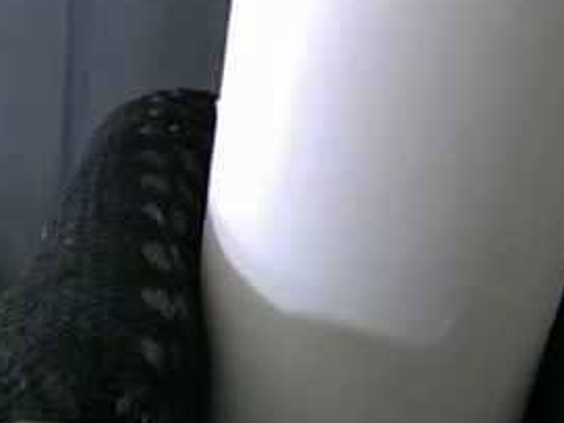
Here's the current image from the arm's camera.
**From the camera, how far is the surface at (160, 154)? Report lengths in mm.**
Estimated at 74 mm.

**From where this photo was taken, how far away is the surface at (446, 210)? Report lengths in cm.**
Depth: 5.8 cm.

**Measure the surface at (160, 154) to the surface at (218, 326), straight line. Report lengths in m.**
They're about 0.016 m apart.

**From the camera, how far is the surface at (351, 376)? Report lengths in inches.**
Maybe 2.5 in.

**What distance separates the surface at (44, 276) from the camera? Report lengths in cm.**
Around 6.4 cm.

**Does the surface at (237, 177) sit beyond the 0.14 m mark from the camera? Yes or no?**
no

